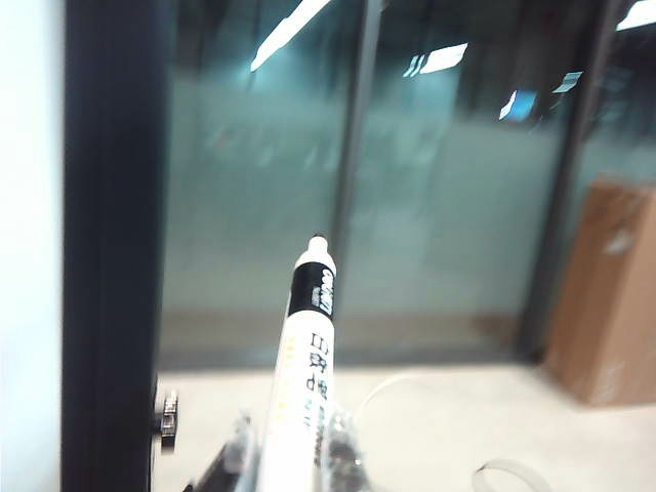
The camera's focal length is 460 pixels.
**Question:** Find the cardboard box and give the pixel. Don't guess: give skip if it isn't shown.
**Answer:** (605, 297)

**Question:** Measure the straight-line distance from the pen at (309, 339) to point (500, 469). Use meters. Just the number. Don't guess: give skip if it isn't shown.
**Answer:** 1.54

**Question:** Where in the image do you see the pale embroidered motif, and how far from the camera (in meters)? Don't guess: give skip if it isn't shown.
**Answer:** skip

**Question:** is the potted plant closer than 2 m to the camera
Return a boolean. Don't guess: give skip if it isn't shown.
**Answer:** skip

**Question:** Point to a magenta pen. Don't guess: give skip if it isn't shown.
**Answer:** skip

